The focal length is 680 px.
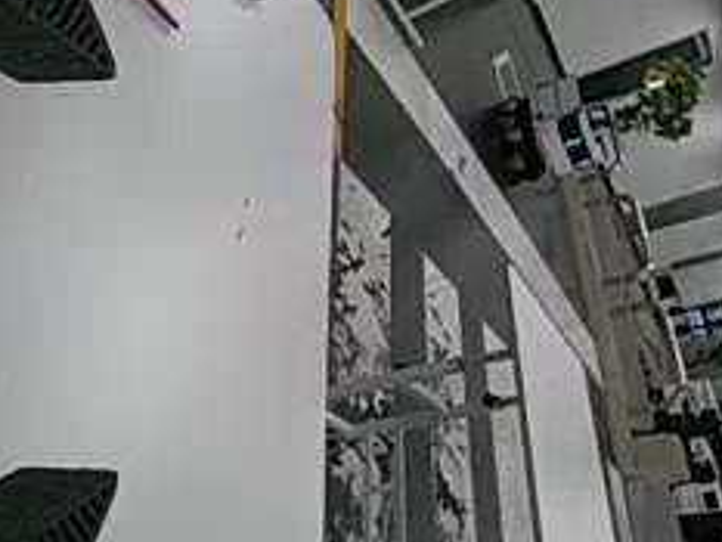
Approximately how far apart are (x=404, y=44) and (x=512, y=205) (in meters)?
1.87

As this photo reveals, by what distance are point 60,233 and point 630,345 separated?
789.7 cm

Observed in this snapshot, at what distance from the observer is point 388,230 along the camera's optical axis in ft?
9.29

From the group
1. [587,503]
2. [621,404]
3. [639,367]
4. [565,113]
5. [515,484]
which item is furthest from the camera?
[639,367]

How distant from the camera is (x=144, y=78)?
529 millimetres

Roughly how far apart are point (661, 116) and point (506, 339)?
5291mm

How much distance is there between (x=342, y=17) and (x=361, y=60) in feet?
0.68

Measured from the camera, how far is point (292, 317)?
62.3 centimetres

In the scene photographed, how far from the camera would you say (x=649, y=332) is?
813.1 cm

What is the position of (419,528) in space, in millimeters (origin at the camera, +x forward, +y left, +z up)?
(2347, -205, -899)

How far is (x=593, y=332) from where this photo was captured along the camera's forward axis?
6.73 meters

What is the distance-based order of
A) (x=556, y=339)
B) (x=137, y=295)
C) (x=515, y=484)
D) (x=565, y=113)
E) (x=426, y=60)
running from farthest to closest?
(x=565, y=113), (x=426, y=60), (x=515, y=484), (x=556, y=339), (x=137, y=295)

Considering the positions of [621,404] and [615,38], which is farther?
[615,38]

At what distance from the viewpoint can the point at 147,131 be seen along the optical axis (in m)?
0.52

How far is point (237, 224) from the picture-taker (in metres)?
0.59

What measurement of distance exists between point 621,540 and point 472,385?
307.9 cm

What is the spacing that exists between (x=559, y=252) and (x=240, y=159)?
20.165 ft

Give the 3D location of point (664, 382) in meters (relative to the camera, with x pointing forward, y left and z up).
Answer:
(7.880, -3.568, -1.313)

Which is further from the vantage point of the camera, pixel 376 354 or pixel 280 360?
pixel 376 354

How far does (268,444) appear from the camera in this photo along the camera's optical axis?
1.760 feet

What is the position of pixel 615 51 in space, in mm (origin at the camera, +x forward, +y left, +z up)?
(9583, -3635, 3155)

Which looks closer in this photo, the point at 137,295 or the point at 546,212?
the point at 137,295

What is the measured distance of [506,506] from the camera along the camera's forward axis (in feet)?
10.46
